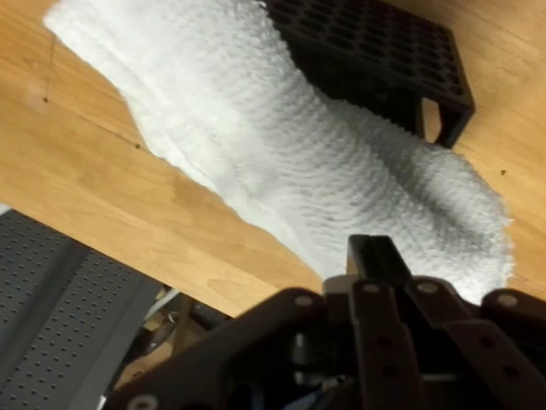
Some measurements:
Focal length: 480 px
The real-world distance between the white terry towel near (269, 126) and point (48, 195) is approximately 37.3 cm.
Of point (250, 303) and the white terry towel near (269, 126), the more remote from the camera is point (250, 303).
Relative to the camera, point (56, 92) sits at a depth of 42.0 cm.
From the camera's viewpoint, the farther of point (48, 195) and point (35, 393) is point (35, 393).
